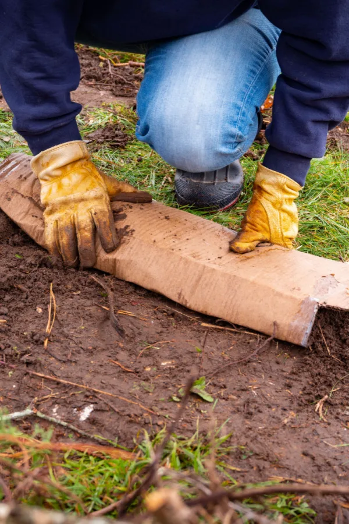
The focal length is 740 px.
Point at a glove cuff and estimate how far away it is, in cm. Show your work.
Pixel: (58, 159)
Edge pixels: (34, 171), (85, 145)
Apparent size = √((85 − 34)² + (171 − 145)²) = 57 px
True size ≈ 10.0 cm
Distance = focal length × true size / apparent size = 740 × 10.0 / 57 = 129.8 cm
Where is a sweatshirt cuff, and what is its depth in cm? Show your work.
Pixel: (52, 137)
Edge pixels: (28, 144), (78, 130)
Apparent size = √((78 − 28)² + (144 − 130)²) = 52 px
True size ≈ 9.1 cm
Distance = focal length × true size / apparent size = 740 × 9.1 / 52 = 129.5 cm
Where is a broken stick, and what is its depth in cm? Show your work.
Pixel: (111, 306)
Edge pixels: (92, 275), (121, 336)
Apparent size = √((121 − 92)² + (336 − 275)²) = 68 px
True size ≈ 10.8 cm
Distance = focal length × true size / apparent size = 740 × 10.8 / 68 = 117.5 cm
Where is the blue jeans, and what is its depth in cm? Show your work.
Pixel: (207, 92)
Edge pixels: (161, 155), (264, 17)
Apparent size = √((264 − 161)² + (155 − 17)²) = 172 px
True size ≈ 32.0 cm
Distance = focal length × true size / apparent size = 740 × 32.0 / 172 = 137.7 cm
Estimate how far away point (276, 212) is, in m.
1.30
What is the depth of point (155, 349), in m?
1.17
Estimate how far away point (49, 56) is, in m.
1.23
